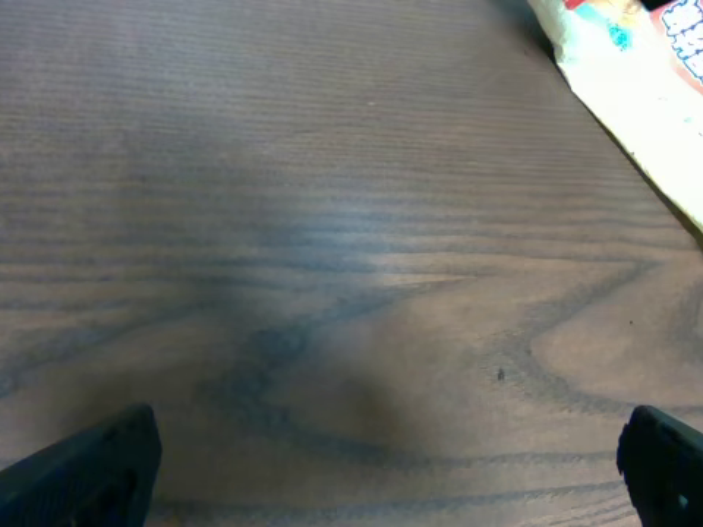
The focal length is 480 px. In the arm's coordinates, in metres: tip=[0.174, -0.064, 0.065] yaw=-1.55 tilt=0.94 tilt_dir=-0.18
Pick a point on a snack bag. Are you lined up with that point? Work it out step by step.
Snack bag: at (671, 68)
Where the gripper would land if it went straight down: (321, 458)
Offset right in the picture ≈ 0.173 m
Offset up in the picture ≈ 0.202 m
Picture right, in the arm's axes = (cos(yaw), sin(yaw)) = (cos(-1.55), sin(-1.55)) = (0.021, -1.000)
Picture up, in the arm's axes = (-sin(yaw), cos(yaw)) = (1.000, 0.021)
Move = offset right · picture right + offset up · picture up = 0.173 · (0.021, -1.000) + 0.202 · (1.000, 0.021) = (0.206, -0.169) m
Goal = tip + move = (0.174, -0.064) + (0.206, -0.169) = (0.380, -0.233) m
Distance to move = √(0.206² + (-0.169)²) = 0.266 m
Lined up (within 0.02 m)? 0.266 ≥ 0.02, so no
